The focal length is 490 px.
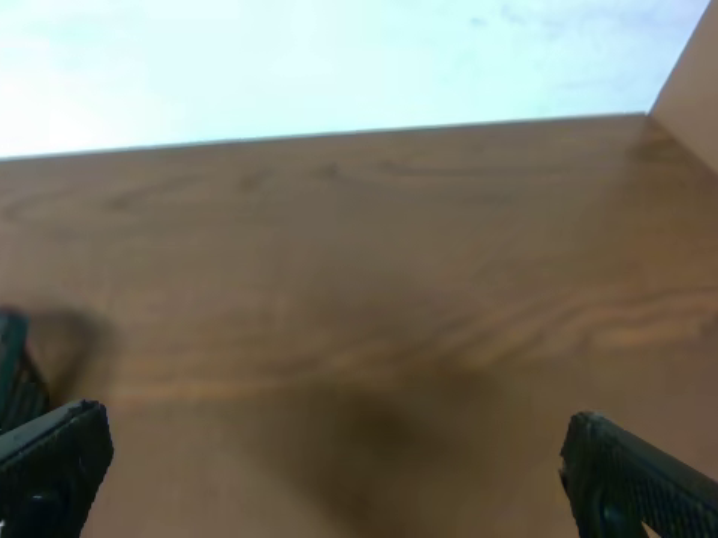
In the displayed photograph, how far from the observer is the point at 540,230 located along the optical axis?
0.502 metres

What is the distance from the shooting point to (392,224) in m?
0.497

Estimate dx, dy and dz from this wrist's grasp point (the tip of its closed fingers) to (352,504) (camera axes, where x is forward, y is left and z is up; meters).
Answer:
(0.214, -0.001, -0.116)

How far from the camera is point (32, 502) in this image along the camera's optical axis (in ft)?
0.235

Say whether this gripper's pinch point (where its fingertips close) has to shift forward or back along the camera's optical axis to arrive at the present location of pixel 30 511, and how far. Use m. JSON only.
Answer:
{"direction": "back", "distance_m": 0.023}

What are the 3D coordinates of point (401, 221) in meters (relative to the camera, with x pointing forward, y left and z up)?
(0.500, -0.043, 0.048)

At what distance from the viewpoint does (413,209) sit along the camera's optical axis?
1.687 feet

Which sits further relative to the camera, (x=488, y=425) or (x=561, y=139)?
(x=561, y=139)

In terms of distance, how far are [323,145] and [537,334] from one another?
1.087 ft

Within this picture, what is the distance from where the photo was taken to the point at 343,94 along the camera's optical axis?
22.44 inches

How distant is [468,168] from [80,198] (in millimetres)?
433

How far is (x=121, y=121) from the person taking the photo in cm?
53.3

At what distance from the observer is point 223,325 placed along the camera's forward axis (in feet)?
1.310

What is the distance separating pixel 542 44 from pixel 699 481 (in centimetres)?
61.2

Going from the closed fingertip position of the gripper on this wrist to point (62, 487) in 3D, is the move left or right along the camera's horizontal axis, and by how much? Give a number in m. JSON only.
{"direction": "left", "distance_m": 0.045}

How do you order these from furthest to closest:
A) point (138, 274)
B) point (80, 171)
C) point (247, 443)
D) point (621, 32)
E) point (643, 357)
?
point (621, 32)
point (80, 171)
point (138, 274)
point (643, 357)
point (247, 443)

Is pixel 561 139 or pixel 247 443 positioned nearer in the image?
pixel 247 443

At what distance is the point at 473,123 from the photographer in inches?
25.23

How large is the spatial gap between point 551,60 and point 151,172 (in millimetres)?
493

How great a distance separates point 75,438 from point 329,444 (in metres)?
0.270

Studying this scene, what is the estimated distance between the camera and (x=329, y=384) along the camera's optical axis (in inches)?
14.48

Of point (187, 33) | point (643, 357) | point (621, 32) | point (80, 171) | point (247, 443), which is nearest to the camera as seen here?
point (247, 443)

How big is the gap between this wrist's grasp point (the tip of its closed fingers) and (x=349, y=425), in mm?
263

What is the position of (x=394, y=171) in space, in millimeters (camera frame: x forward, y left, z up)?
(562, -40, 113)

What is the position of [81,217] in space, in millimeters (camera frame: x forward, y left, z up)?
(480, 284, 53)

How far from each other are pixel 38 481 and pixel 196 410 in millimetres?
290

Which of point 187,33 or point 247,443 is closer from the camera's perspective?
point 247,443
